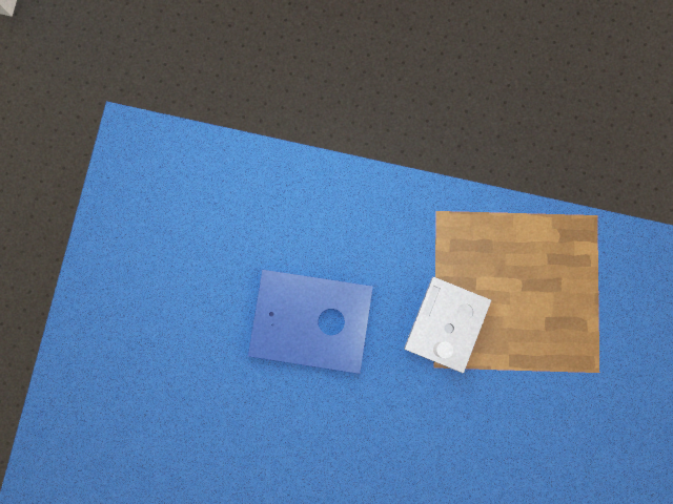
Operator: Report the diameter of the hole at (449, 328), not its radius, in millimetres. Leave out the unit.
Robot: 16
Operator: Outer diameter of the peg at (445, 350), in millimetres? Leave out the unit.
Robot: 25
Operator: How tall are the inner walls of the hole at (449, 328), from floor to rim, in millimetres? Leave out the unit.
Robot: 19
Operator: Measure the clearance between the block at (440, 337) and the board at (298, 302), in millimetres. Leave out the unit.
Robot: 63
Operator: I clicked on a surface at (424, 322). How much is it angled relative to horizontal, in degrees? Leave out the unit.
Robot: 0
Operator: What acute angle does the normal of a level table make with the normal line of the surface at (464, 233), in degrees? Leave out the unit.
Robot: 0
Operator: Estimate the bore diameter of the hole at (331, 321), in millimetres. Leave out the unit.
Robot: 42
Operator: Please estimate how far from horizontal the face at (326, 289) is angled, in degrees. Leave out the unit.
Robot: 0
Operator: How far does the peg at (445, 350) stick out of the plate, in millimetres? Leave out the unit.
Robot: 47
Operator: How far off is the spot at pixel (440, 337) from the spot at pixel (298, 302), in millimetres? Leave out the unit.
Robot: 230
